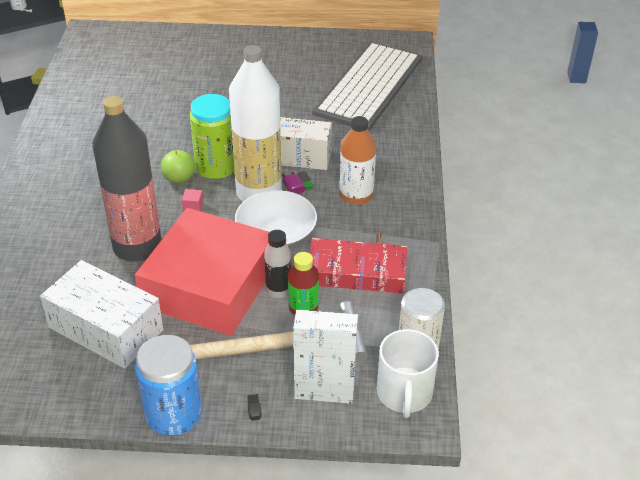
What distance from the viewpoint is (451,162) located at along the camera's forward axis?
2.966 metres

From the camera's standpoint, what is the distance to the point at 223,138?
177.8 centimetres

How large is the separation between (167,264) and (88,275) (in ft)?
0.420

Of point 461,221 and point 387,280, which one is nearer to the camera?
point 387,280

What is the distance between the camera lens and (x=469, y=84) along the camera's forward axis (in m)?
3.279

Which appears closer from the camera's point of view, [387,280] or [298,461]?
[387,280]

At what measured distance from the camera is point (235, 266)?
5.123ft

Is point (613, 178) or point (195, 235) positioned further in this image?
point (613, 178)

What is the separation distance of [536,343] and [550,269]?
0.920 feet

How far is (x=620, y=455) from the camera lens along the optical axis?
2.188 m

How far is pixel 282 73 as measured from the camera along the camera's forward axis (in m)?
2.113

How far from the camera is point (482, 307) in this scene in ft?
8.269

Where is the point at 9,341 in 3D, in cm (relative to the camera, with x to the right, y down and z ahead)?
(-50.4, 16.5, 154.1)

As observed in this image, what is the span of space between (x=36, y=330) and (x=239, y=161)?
46.6cm

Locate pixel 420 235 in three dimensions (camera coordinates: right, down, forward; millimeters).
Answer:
(183, -8, 1733)

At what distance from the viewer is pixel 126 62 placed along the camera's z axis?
2140 mm

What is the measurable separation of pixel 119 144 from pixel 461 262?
135.4 centimetres
